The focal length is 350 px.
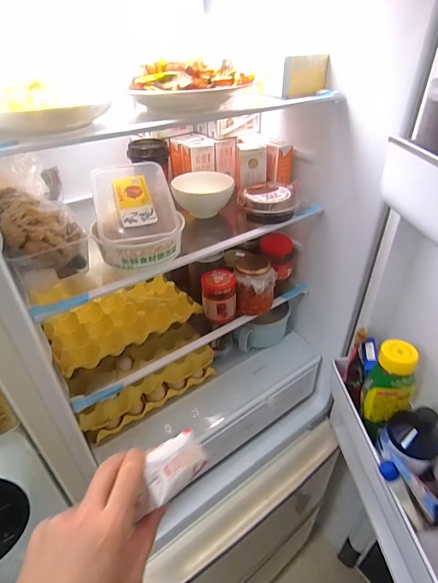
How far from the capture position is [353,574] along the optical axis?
1380 mm

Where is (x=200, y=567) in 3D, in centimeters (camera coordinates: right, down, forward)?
(-4.3, 63.1, 80.5)

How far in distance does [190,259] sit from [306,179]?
12.53 inches

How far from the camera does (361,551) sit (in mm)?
1287

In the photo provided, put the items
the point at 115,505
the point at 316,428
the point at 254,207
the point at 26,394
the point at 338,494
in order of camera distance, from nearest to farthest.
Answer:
the point at 115,505 → the point at 26,394 → the point at 254,207 → the point at 316,428 → the point at 338,494

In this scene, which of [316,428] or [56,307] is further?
[316,428]

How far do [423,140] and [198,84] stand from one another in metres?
0.300

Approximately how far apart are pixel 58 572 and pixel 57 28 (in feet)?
2.685

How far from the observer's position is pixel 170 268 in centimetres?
56.1

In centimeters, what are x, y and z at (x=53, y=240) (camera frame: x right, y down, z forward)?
(-22.2, -6.8, 47.4)

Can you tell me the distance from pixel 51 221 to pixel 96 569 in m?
0.394

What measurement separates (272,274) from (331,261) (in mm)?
141

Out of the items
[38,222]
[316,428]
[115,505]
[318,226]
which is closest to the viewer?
[115,505]

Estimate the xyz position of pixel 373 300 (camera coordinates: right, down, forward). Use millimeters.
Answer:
(291, 18, 666)

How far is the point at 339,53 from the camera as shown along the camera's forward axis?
1.859 feet

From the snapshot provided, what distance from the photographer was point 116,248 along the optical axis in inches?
20.30

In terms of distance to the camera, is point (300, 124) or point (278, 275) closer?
point (300, 124)

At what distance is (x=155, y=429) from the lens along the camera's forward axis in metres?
0.732

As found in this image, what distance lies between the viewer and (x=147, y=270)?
53.3cm

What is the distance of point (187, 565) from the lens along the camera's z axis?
0.798 m

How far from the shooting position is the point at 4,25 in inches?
23.98

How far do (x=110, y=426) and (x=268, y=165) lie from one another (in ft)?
1.966

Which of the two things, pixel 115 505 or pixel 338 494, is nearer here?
pixel 115 505
